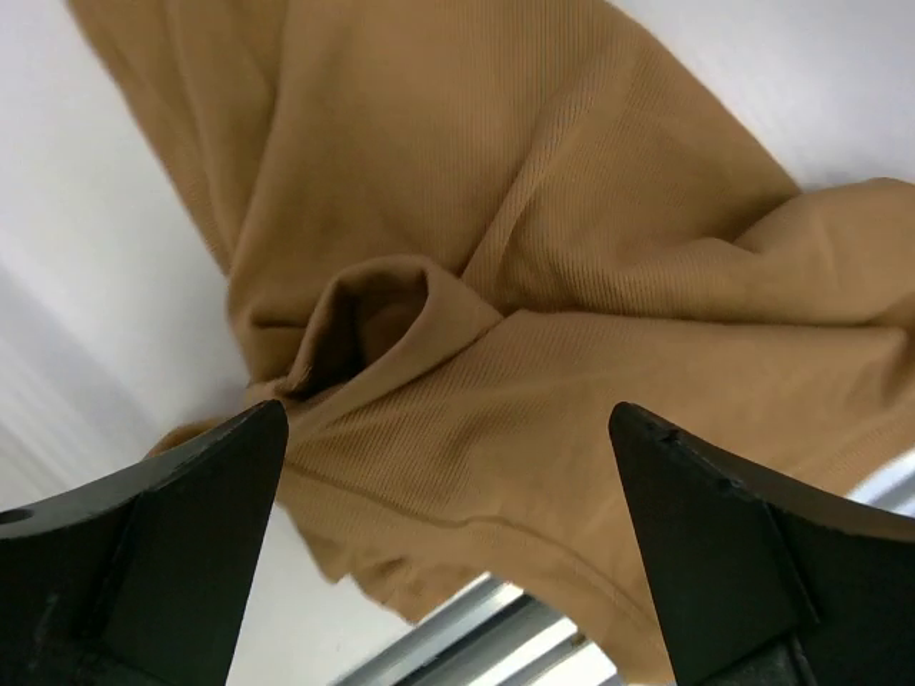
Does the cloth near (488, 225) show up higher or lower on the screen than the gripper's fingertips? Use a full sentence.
In the photo, the cloth near (488, 225) appears higher than the gripper's fingertips.
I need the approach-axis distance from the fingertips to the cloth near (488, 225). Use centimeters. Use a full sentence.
Ignoring sideways offset, the cloth near (488, 225) is ahead of the fingertips along the gripper's axis by 7.4 cm.
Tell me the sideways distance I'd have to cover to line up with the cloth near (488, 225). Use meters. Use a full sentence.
The off-center distance of the cloth near (488, 225) from the gripper centerline is 0.011 m to the right.
